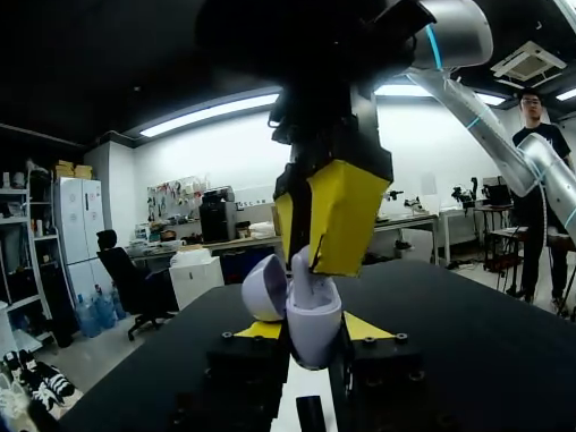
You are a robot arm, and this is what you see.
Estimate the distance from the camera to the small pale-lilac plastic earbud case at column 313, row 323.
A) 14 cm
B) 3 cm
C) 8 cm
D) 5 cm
C
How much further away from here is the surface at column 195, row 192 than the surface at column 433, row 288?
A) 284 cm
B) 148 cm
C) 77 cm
A
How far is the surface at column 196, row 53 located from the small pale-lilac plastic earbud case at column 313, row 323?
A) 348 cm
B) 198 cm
A
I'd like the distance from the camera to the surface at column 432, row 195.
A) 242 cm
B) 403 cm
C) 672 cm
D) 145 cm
A
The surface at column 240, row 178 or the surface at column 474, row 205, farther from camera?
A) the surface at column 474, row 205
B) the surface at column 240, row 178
B
